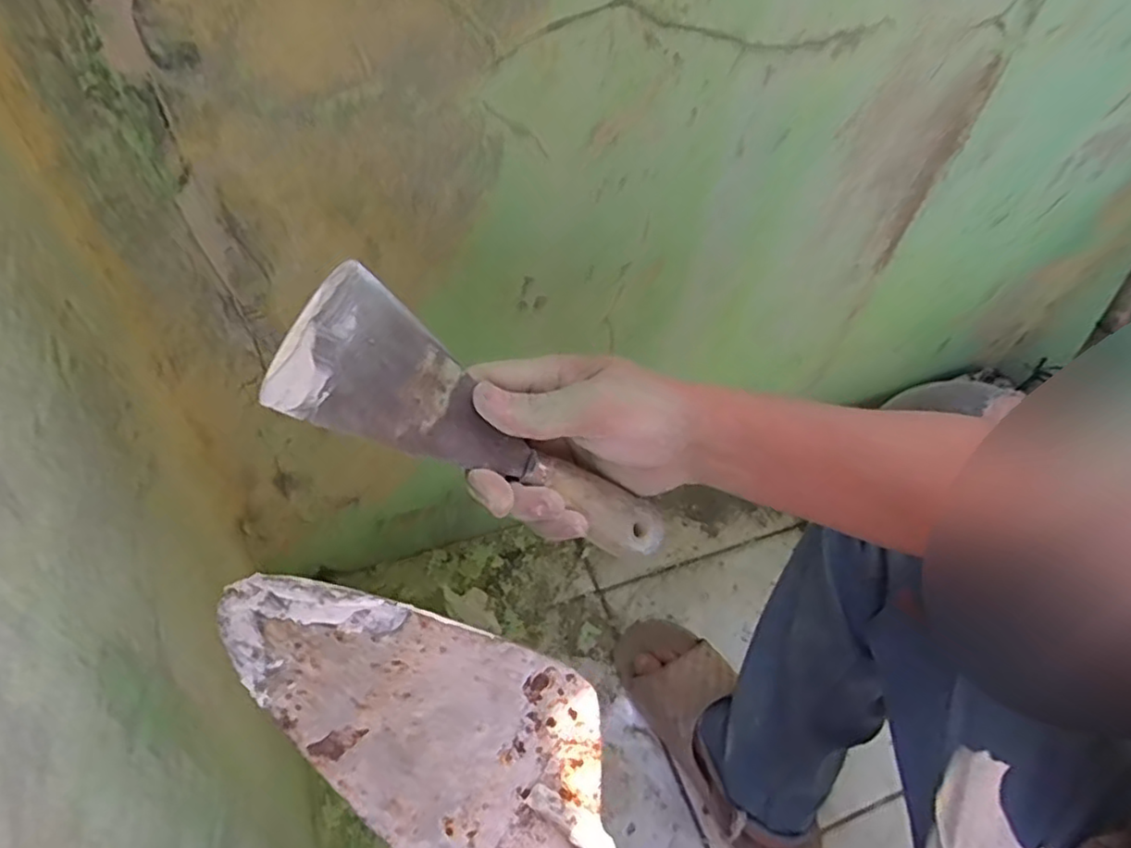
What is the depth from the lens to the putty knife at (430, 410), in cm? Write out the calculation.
Edges: (271, 360), (664, 526)
True span parallel to the image plane ≈ 18.8 cm
Span in pixels = √((664 - 271)² + (526 - 360)²) = 427 px
Focal length ≈ 660 px
Distance = focal length · true span / span in pixels = 660 · 18.8 / 427 = 29.1 cm
